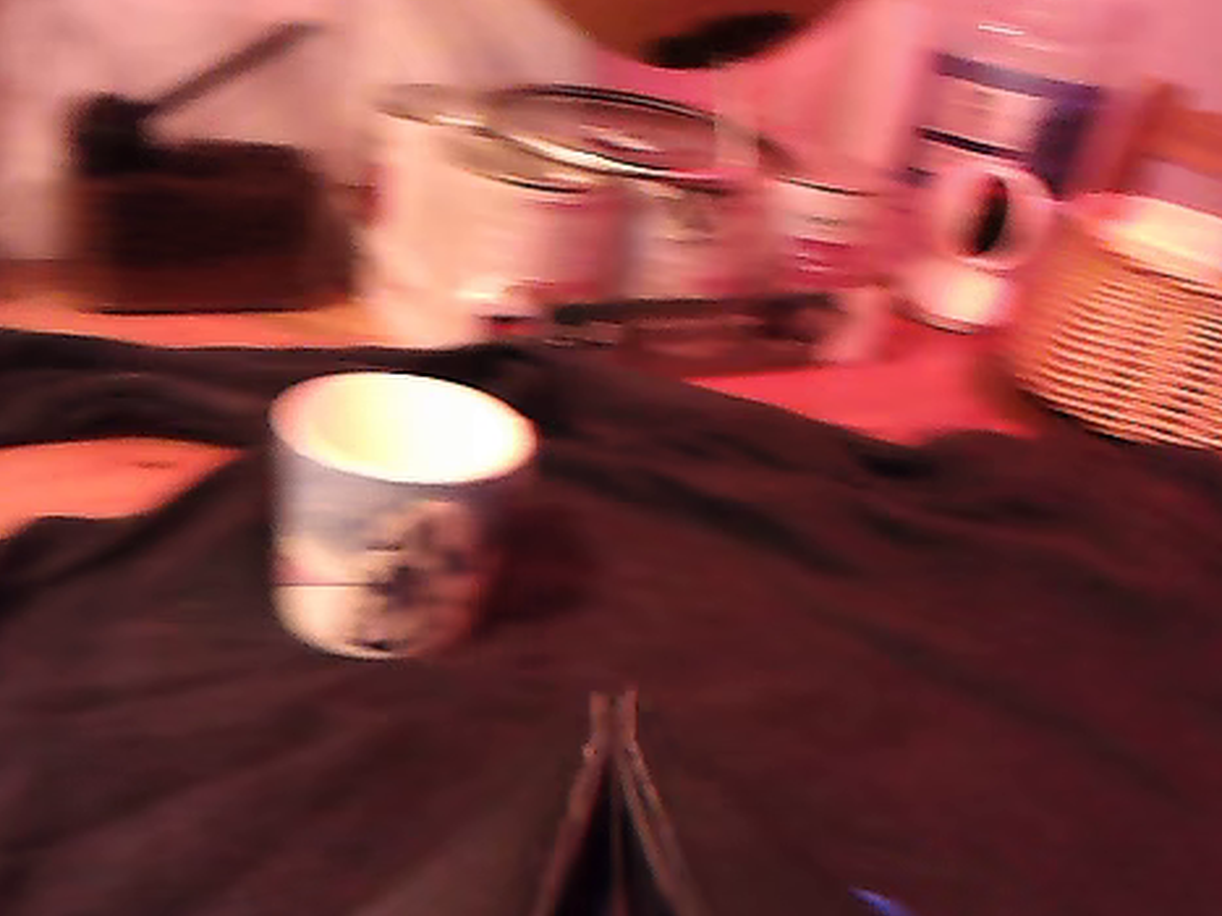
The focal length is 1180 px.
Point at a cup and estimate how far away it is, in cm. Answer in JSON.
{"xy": [372, 501], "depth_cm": 39.2}
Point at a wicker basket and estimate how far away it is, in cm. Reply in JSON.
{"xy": [1173, 323], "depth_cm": 67.2}
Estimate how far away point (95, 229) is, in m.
0.630
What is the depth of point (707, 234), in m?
0.666
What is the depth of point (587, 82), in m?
0.801
